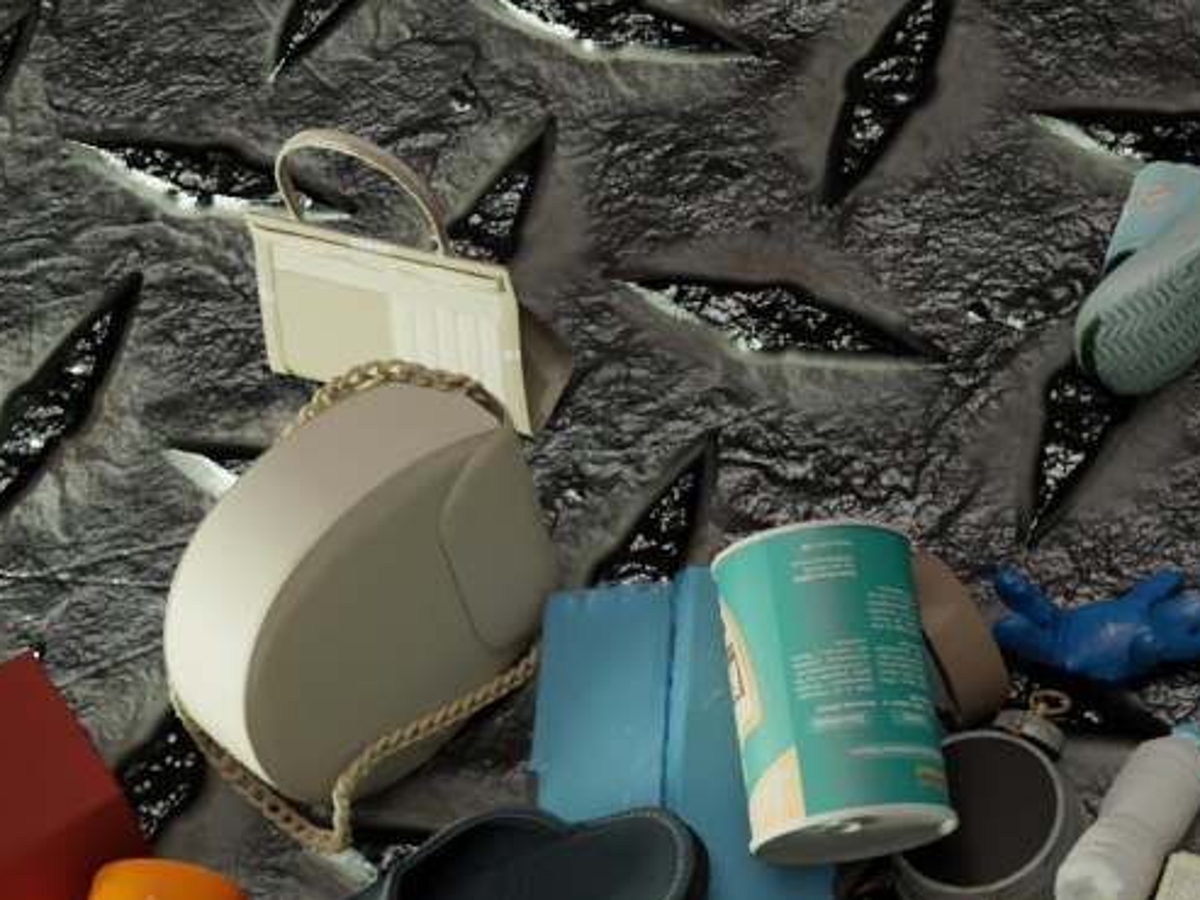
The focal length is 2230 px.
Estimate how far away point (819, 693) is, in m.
1.029
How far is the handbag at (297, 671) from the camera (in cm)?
113.7
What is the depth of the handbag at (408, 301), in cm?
126.1
